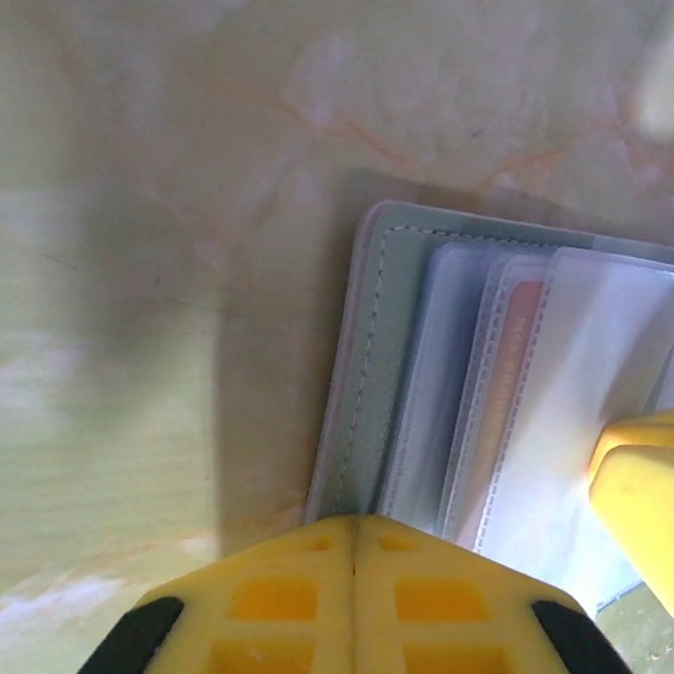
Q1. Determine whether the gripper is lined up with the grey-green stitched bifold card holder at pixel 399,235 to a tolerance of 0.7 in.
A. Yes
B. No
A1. B

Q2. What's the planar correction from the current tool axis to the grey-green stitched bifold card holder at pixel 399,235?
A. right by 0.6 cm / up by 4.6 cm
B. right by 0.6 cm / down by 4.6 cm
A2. A

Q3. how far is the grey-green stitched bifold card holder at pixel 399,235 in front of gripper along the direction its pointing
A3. 1.0 cm

